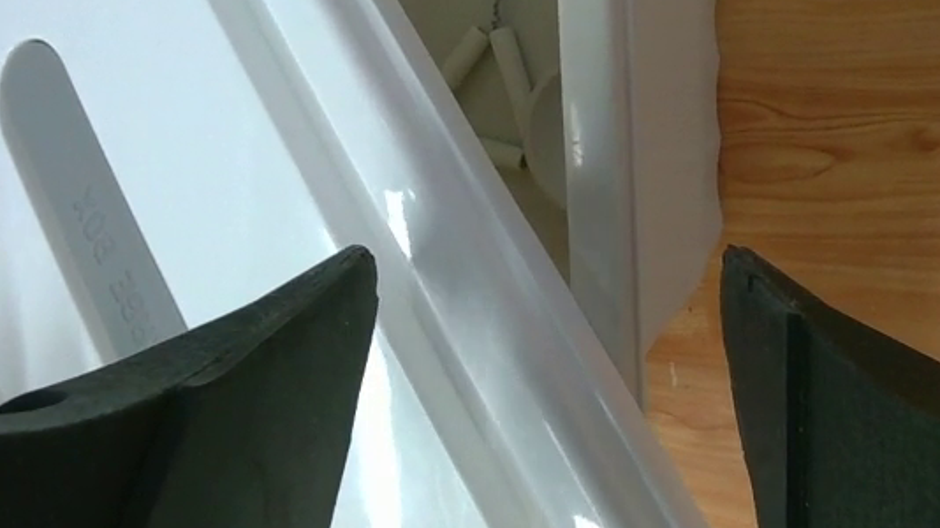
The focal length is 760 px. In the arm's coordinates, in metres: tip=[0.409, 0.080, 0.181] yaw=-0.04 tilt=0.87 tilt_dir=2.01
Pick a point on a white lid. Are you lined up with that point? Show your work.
White lid: at (141, 51)
Where the gripper would land if lowered vertically: (558, 257)
Gap right in the image ≈ -0.114 m
Gap up in the image ≈ 0.042 m
Image right, in the arm's axes = (cos(yaw), sin(yaw)) = (cos(-0.04), sin(-0.04)) = (0.999, -0.040)
Image up, in the arm's axes = (-sin(yaw), cos(yaw)) = (0.040, 0.999)
Move = gap right × image right + gap up × image up = -0.114 × (0.999, -0.040) + 0.042 × (0.040, 0.999) = (-0.112, 0.047) m
New position = tip + move = (0.409, 0.080) + (-0.112, 0.047) = (0.297, 0.127) m
Length of the move = √((-0.112)² + 0.047²) = 0.121 m
Lined up (within 0.02 m)? 0.121 ≥ 0.02, so no
